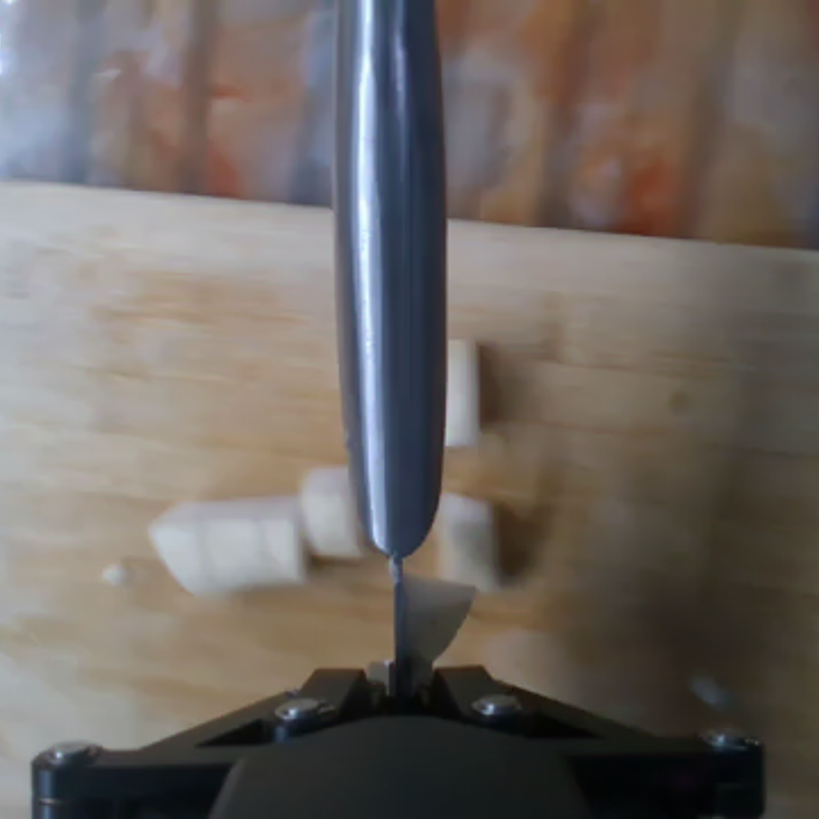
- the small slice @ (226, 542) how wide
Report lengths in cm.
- 2.7 cm
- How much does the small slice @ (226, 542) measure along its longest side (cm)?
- 4.3 cm
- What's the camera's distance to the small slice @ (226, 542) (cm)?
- 30.2 cm
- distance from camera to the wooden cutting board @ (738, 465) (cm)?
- 29.9 cm
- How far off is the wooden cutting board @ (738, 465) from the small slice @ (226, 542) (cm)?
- 15.1 cm
